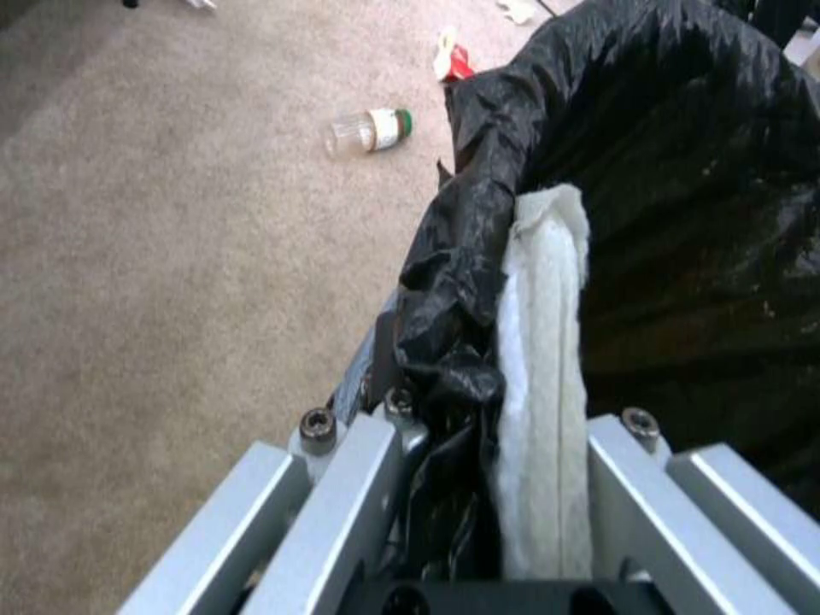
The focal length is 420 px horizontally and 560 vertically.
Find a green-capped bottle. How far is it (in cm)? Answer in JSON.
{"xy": [369, 131], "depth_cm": 73.3}
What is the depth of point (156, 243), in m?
0.554
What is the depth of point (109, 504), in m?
0.400
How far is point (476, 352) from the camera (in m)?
0.105
